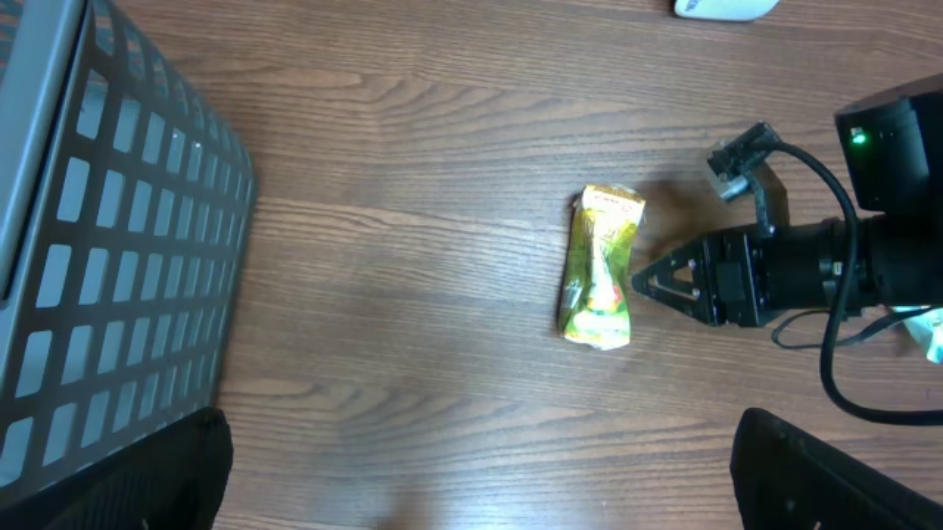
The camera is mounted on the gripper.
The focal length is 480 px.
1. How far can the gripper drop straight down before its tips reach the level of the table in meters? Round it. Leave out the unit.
0.34
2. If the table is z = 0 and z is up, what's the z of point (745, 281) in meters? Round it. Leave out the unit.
0.13
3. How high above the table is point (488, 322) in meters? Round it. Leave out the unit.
0.00
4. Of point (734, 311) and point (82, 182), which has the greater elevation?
point (82, 182)
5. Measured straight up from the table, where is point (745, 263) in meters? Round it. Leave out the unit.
0.13
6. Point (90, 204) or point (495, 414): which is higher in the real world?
point (90, 204)
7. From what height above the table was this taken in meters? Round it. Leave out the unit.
0.43
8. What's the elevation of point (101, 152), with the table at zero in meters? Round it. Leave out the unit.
0.23
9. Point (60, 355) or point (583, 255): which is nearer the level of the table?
point (583, 255)
